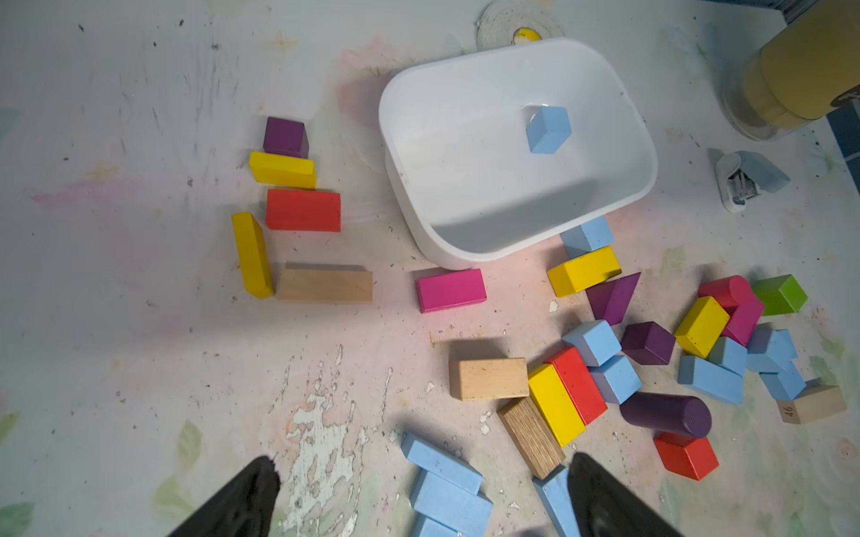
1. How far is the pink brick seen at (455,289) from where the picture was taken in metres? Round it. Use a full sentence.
The z-distance from the camera to the pink brick seen at (455,289) is 0.27 meters.
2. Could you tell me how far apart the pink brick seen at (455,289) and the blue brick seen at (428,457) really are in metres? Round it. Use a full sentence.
The actual distance between the pink brick seen at (455,289) and the blue brick seen at (428,457) is close to 0.13 meters.
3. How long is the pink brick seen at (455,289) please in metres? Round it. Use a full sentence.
Tip to tip, the pink brick seen at (455,289) measures about 0.06 meters.
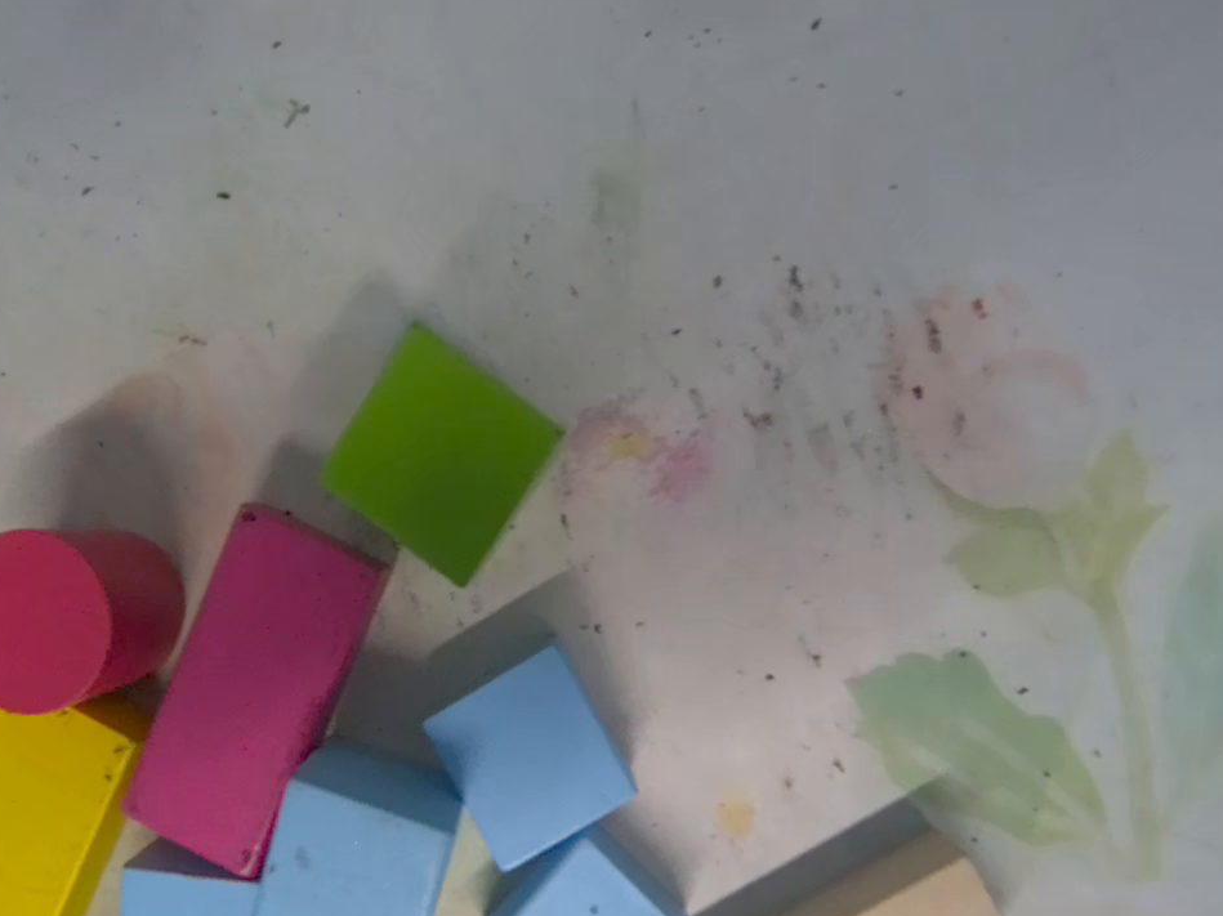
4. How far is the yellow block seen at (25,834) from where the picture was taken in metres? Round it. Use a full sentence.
The z-distance from the camera to the yellow block seen at (25,834) is 0.16 meters.
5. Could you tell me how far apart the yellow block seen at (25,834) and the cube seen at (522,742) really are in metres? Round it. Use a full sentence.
The actual distance between the yellow block seen at (25,834) and the cube seen at (522,742) is close to 0.10 meters.
